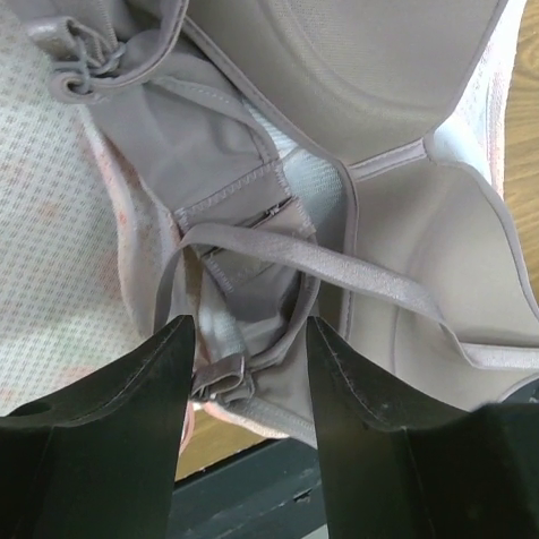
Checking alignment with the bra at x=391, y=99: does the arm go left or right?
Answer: right
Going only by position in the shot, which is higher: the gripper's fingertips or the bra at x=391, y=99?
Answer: the bra at x=391, y=99
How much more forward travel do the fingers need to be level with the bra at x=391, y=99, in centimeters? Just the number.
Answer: 5.2
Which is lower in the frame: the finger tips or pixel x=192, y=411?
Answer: pixel x=192, y=411
